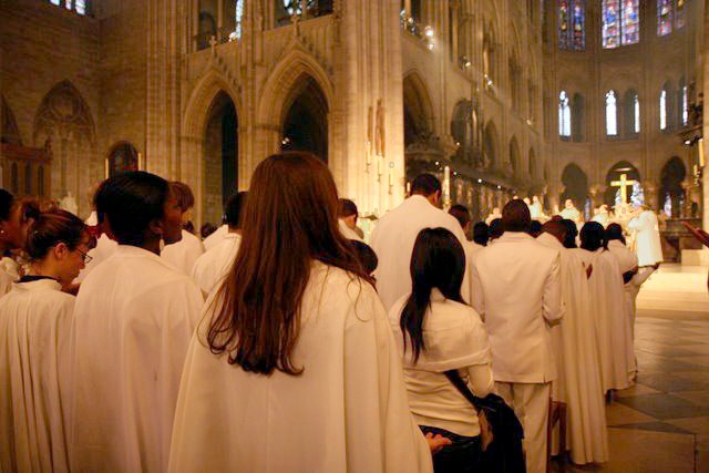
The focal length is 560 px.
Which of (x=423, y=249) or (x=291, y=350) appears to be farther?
(x=423, y=249)

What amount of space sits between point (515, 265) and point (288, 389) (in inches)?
97.1

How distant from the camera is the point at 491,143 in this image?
29688mm

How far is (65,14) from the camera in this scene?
21.7 m

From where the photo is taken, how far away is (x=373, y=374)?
4.54 ft

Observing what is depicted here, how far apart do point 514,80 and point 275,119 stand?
66.3ft

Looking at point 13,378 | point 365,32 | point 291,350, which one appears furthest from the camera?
point 365,32

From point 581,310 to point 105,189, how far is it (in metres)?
3.53

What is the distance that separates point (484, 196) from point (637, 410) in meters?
20.3

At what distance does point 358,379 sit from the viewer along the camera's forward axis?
1.39 meters

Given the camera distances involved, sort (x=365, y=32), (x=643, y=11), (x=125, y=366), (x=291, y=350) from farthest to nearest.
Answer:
(x=643, y=11), (x=365, y=32), (x=125, y=366), (x=291, y=350)

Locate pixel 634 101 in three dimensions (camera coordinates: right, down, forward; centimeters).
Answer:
(1996, -965, 3966)

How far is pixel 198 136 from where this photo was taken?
71.4 ft

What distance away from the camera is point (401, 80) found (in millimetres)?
18125

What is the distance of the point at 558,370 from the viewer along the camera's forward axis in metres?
4.20

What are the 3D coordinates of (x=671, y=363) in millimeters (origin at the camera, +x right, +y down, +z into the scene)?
(4041, 1622, 7074)

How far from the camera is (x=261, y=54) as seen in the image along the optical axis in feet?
65.5

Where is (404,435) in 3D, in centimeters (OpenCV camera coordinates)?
(13, 51, 143)

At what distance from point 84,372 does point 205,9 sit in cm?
2373

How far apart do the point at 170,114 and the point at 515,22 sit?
73.7ft

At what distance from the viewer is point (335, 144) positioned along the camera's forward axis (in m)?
18.7

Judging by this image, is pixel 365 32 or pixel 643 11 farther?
pixel 643 11

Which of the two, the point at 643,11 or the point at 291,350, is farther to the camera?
the point at 643,11
